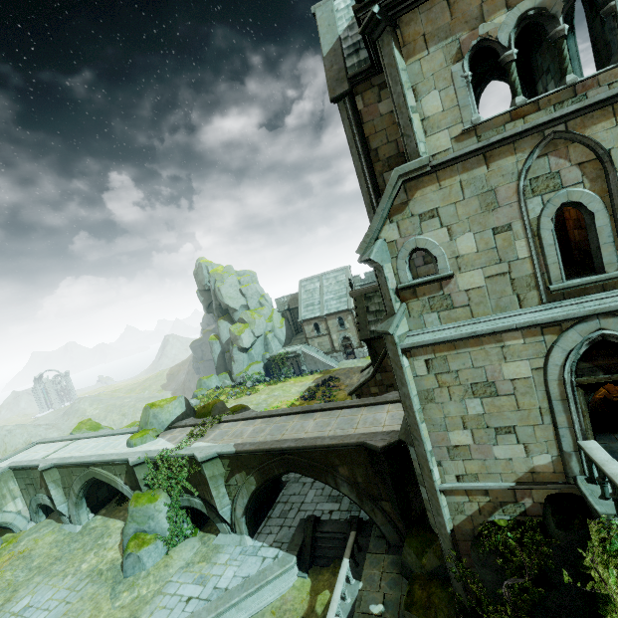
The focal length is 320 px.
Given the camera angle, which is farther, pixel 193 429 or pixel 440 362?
pixel 193 429

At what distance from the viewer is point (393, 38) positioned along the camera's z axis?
808 cm

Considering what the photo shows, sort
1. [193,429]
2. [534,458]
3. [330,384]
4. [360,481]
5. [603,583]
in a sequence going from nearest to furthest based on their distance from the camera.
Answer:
[603,583] → [534,458] → [360,481] → [193,429] → [330,384]

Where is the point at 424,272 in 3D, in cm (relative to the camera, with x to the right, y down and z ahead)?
(521, -165, 1439)

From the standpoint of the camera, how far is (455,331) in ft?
28.6

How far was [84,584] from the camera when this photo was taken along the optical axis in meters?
16.6

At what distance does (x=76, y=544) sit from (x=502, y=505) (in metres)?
25.2

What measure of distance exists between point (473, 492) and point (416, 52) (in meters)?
12.1

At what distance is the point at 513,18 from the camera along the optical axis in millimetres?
7239

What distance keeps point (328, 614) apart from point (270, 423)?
28.7 ft

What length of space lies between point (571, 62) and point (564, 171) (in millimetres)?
6883

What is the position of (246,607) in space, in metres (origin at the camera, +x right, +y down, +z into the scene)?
(-2.68, 12.75, 13.47)

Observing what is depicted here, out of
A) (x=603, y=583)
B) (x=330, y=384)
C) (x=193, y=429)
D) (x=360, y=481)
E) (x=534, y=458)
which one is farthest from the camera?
(x=330, y=384)

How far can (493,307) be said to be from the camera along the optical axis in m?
8.47

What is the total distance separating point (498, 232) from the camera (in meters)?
8.12

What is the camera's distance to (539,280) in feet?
26.2

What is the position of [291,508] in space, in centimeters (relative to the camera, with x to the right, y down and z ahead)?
(-102, 1120, 1779)

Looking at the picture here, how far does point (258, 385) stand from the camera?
4454 centimetres

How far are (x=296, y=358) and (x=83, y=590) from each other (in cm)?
3359

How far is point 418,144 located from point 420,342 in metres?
5.24

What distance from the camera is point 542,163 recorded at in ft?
25.0

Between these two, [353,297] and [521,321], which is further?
[353,297]

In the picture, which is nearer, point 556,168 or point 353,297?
point 556,168
